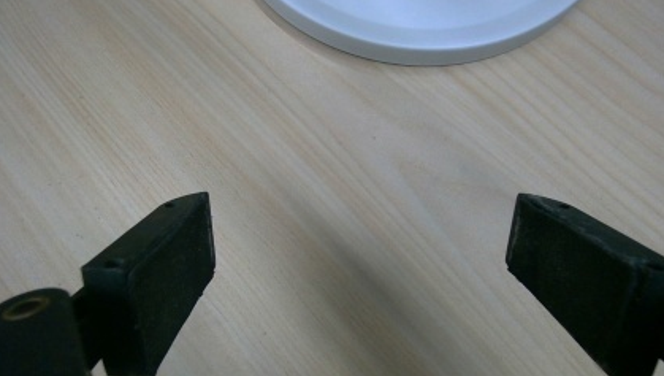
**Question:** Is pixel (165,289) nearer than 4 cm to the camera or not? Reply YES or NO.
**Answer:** NO.

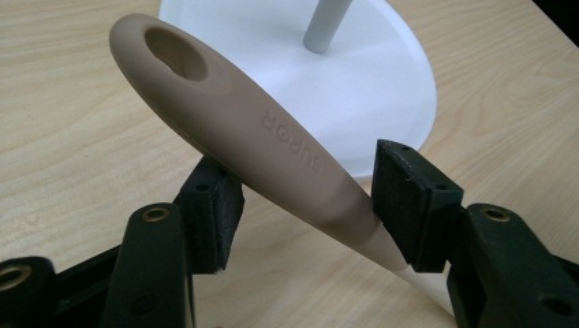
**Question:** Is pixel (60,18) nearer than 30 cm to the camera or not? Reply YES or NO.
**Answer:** YES.

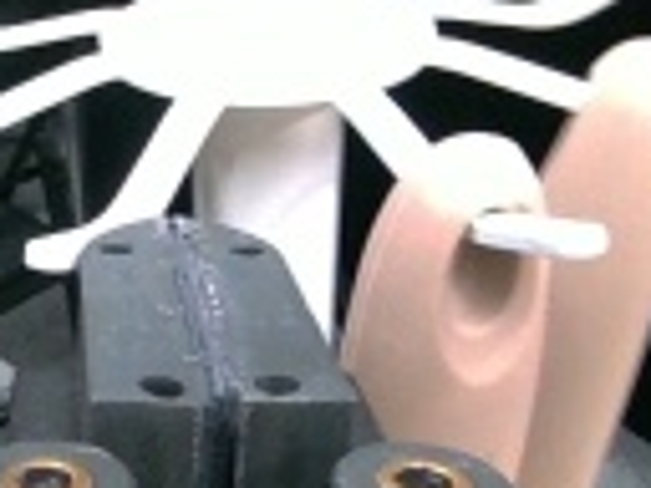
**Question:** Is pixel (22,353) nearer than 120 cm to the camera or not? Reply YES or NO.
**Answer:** NO.

